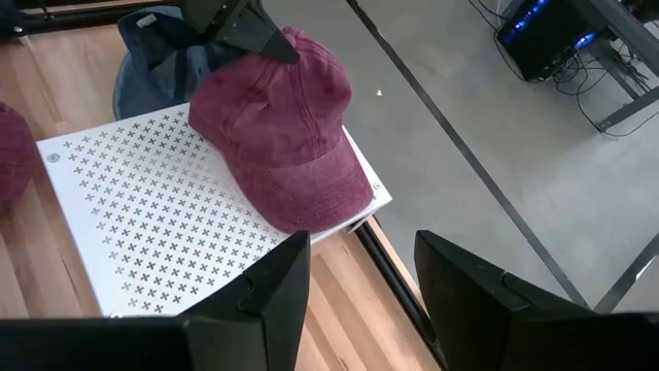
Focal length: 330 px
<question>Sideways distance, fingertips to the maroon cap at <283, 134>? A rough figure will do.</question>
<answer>7 centimetres to the left</answer>
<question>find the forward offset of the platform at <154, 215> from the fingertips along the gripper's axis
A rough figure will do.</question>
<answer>20 centimetres</answer>
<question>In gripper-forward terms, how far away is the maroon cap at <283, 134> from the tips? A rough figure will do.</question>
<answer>24 centimetres</answer>
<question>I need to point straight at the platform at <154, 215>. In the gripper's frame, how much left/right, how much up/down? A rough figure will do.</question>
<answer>19 centimetres to the left / 9 centimetres down</answer>
